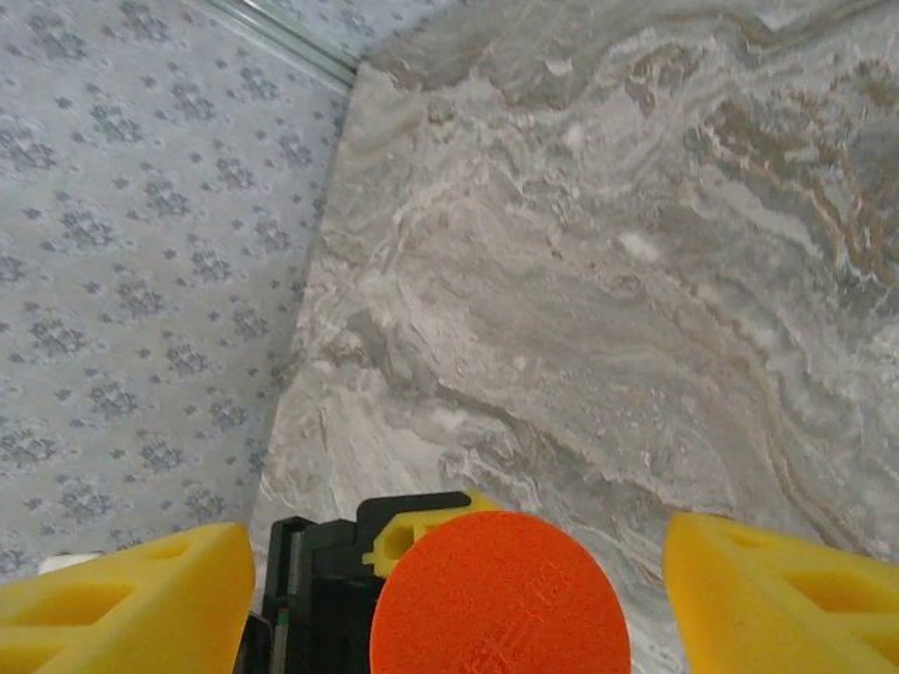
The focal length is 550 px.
> Which way is the orange cap from the fingertips, left or right, and how far, in inches?
right 0.3
> how far is the orange cap in front of gripper along the direction its pointing
(in inches)
0.2
